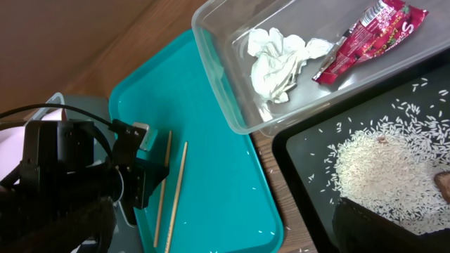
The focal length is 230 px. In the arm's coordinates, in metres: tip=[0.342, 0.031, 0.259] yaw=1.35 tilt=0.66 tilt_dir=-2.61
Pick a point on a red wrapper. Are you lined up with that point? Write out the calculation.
Red wrapper: at (369, 35)
Going straight down, the gripper lands at: (309, 155)
Offset right in the image ≈ 0.074 m
Offset up in the image ≈ 0.154 m
Image right, in the arm's axes = (cos(yaw), sin(yaw)) = (cos(1.35), sin(1.35)) = (0.219, 0.976)
Image up, in the arm's axes = (-sin(yaw), cos(yaw)) = (-0.976, 0.219)
Move = offset right * image right + offset up * image up = 0.074 * (0.219, 0.976) + 0.154 * (-0.976, 0.219) = (-0.134, 0.106) m
New position = tip + move = (0.342, 0.031) + (-0.134, 0.106) = (0.208, 0.137) m
Length of the move = sqrt((-0.134)^2 + 0.106^2) = 0.171 m
Lined up (within 0.02 m)? 0.171 >= 0.02, so no
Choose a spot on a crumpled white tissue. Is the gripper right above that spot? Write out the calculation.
Crumpled white tissue: at (281, 59)
Going straight down, the gripper lands at: (309, 155)
Offset right in the image ≈ -0.034 m
Offset up in the image ≈ 0.137 m
Image right, in the arm's axes = (cos(yaw), sin(yaw)) = (cos(1.35), sin(1.35)) = (0.219, 0.976)
Image up, in the arm's axes = (-sin(yaw), cos(yaw)) = (-0.976, 0.219)
Move = offset right * image right + offset up * image up = -0.034 * (0.219, 0.976) + 0.137 * (-0.976, 0.219) = (-0.141, -0.003) m
New position = tip + move = (0.342, 0.031) + (-0.141, -0.003) = (0.201, 0.028) m
Length of the move = sqrt((-0.141)^2 + (-0.003)^2) = 0.141 m
Lined up (within 0.02 m)? 0.141 >= 0.02, so no
